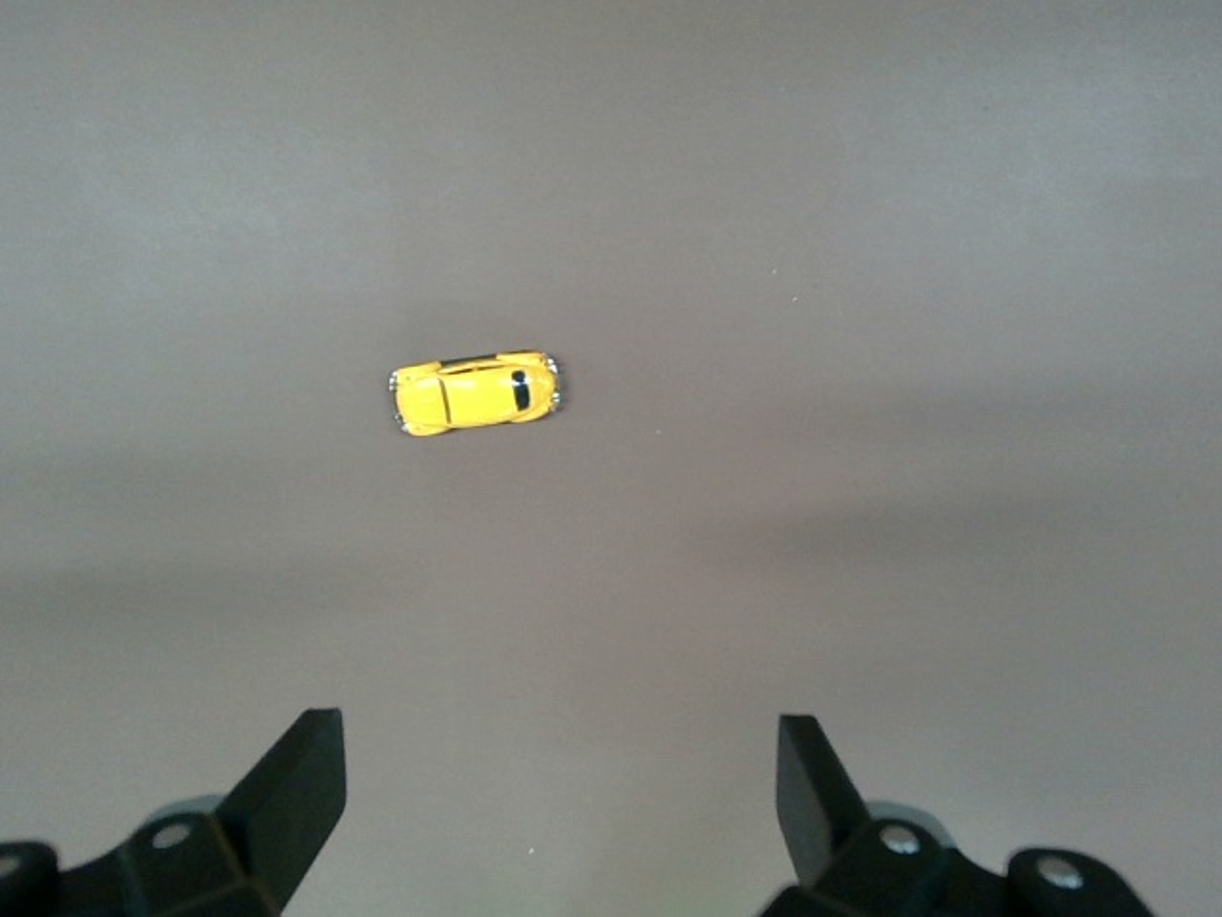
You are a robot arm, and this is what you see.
From the image, the width of the yellow beetle car is estimated at 4 cm.
The yellow beetle car has a depth from the camera of 48 cm.
The estimate for the length of the yellow beetle car is 11 cm.
